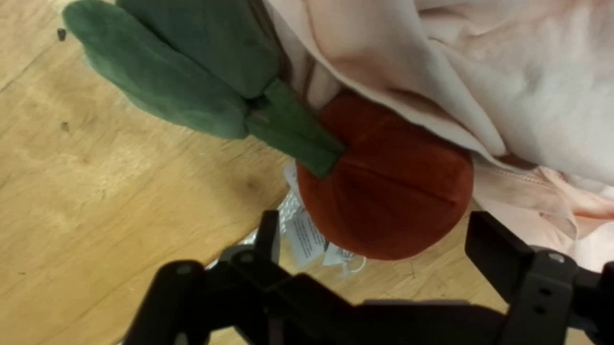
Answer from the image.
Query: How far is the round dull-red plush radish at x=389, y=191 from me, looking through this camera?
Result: About 13.9 centimetres.
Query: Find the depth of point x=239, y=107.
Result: About 14.4 centimetres.
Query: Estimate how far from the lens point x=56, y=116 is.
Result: About 19.1 centimetres.
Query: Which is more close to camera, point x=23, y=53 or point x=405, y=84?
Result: Point x=405, y=84.
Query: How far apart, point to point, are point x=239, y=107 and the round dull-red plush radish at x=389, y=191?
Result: About 7.0 centimetres.
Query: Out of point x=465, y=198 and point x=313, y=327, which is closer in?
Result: Point x=313, y=327.
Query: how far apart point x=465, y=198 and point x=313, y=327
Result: About 9.2 centimetres.
